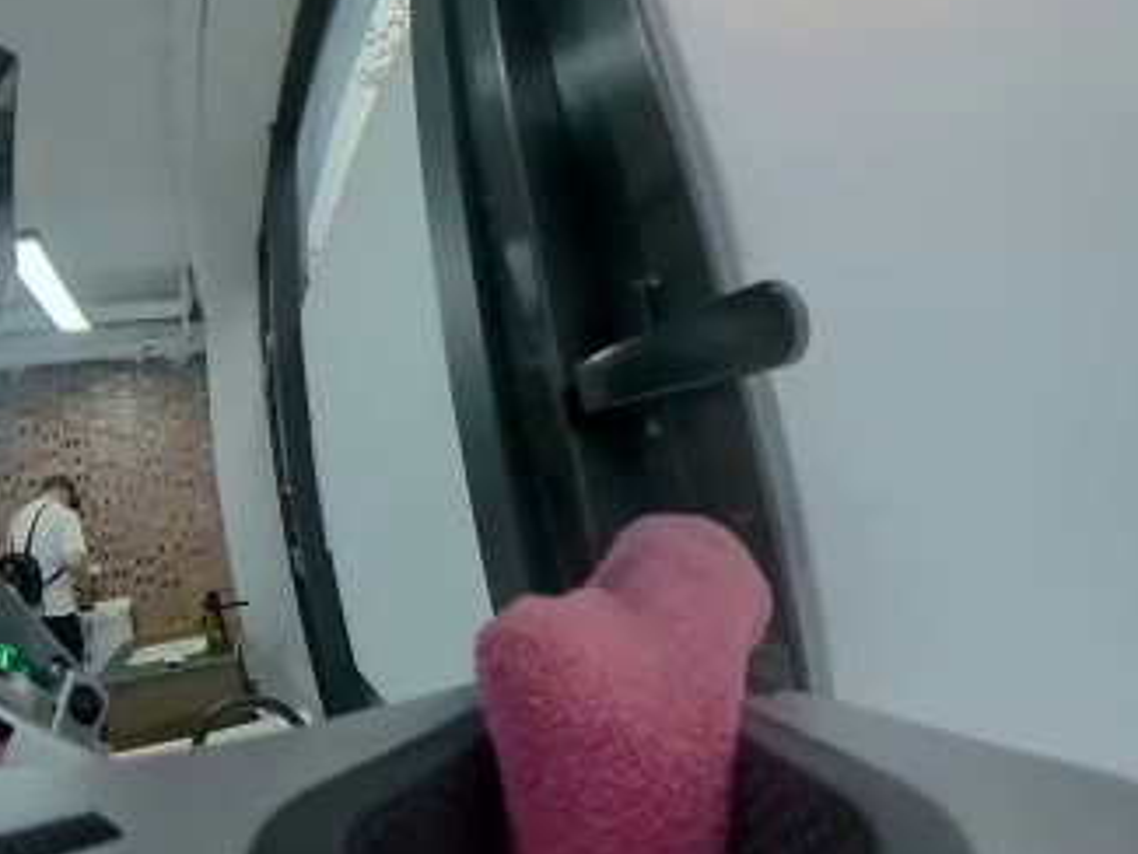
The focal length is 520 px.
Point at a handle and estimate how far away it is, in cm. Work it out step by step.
Location: (691, 348)
Endpoints: (670, 312), (699, 394)
Apparent span = sqrt((699 - 670)^2 + (394 - 312)^2) = 87 px
True span: about 2.8 cm
Depth = focal length * true span / apparent span = 520 * 2.8 / 87 = 16.7 cm
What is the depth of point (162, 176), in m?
1.80
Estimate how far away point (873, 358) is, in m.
0.19
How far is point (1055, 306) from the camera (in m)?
0.14
